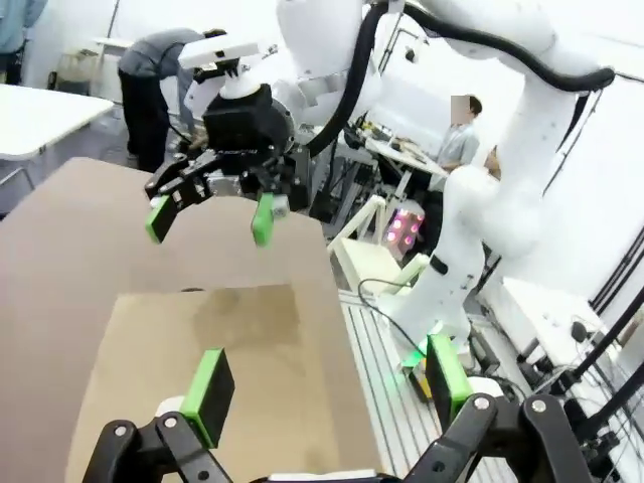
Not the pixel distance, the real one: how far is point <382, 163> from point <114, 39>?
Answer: 9.1 ft.
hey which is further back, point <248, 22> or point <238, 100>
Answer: Point <248, 22>.
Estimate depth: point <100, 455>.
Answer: 0.3 ft.
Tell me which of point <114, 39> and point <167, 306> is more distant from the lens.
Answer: Point <114, 39>.
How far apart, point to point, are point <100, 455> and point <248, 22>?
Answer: 12.3 ft.
